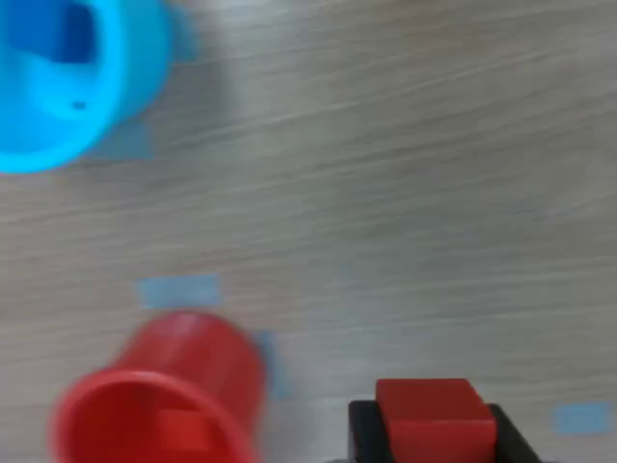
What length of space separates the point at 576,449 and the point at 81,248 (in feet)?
0.937

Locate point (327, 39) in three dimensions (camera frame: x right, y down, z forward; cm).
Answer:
(0.9, -8.7, 26.4)

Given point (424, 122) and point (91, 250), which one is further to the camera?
point (91, 250)

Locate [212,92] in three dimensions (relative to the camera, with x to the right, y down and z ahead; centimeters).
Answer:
(-4.5, -6.6, 27.8)

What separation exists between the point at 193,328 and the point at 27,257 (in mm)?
102

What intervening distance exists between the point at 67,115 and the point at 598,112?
0.242m

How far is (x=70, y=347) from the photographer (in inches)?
13.31

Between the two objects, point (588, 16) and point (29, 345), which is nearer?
point (588, 16)

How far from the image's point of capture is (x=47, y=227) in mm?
314

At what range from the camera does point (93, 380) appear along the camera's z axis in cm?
25.4

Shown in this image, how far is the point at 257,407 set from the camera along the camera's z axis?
0.297 meters

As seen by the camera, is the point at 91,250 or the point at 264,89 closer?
the point at 264,89

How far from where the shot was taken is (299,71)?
0.885ft

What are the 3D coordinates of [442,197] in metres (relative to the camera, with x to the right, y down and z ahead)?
(0.065, -0.017, 0.281)

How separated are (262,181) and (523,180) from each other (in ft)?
0.403

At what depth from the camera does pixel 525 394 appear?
312mm

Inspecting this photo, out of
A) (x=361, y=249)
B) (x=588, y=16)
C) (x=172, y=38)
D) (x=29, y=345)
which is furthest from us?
(x=29, y=345)

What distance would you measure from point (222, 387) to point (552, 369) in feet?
0.554

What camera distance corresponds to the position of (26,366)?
0.347 m

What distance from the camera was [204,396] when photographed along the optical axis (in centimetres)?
24.6

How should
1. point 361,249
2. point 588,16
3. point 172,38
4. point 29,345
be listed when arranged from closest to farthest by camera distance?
point 588,16
point 172,38
point 361,249
point 29,345

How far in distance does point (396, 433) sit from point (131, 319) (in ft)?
0.735

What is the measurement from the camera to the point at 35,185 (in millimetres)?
306
